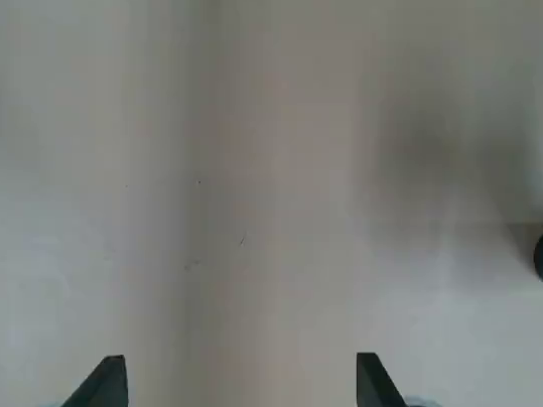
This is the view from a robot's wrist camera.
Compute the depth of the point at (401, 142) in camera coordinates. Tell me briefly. Somewhere near 54.0 centimeters.
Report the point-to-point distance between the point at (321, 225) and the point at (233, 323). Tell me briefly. About 19.0 centimeters apart.
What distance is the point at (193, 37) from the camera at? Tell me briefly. Approximately 53.1 centimeters.
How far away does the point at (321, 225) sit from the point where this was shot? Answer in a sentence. The point at (321, 225) sits about 54.7 centimeters away.
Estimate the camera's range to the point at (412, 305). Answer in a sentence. Its depth is about 55.3 centimeters.
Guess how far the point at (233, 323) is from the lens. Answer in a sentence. The camera is 55.5 centimeters from the point at (233, 323).
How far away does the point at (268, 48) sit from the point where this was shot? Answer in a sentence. I'd estimate 53.2 centimeters.
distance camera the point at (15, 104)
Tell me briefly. About 53.6 centimeters from the camera.
